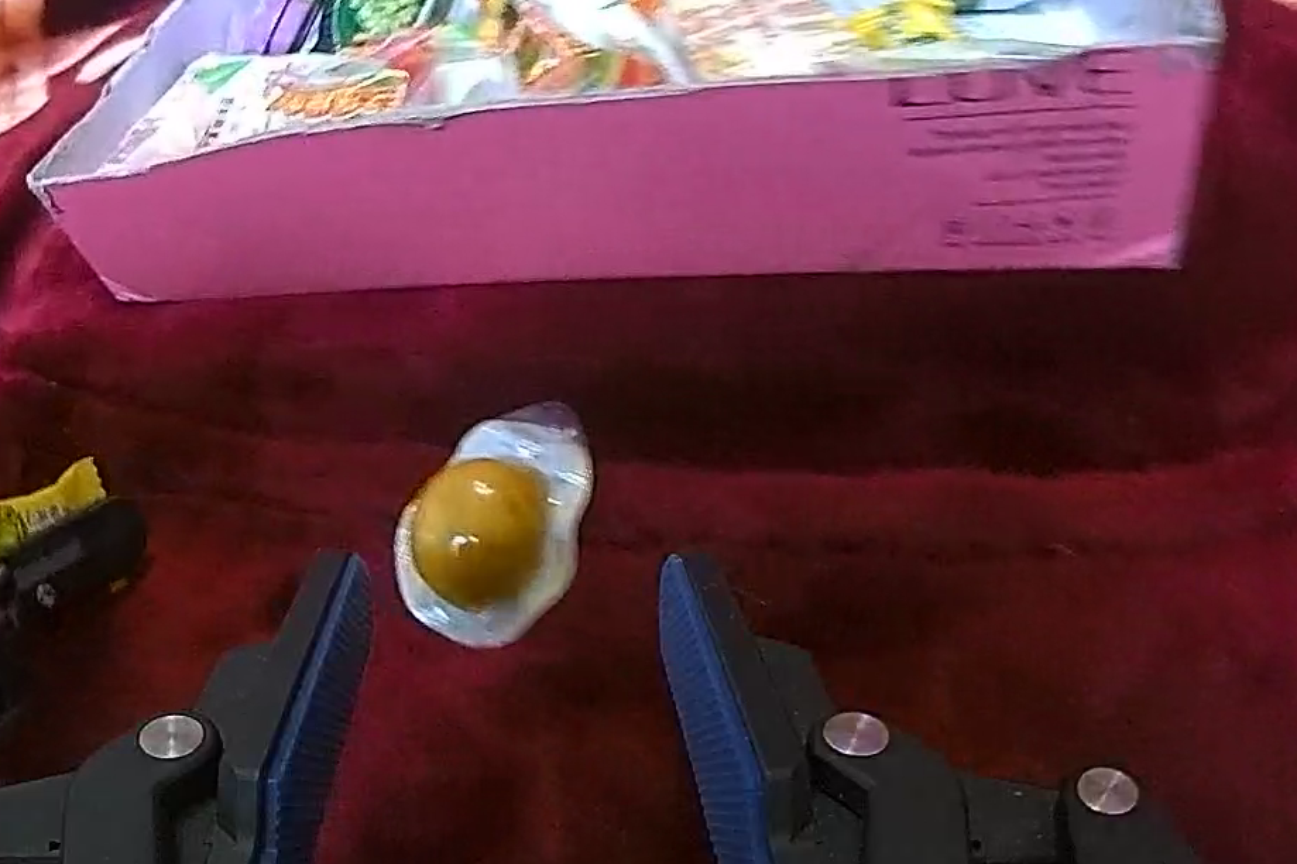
(1) To centre the pink cardboard box at (1063, 160) by extending the frame, which side should I extend, left or right?
Solution: right
(2) In photo terms, if a rope tied to the pink cardboard box at (1063, 160) is pulled rightwards, does the pink cardboard box at (1063, 160) move toward the centre or away from the centre?
Solution: away from the centre
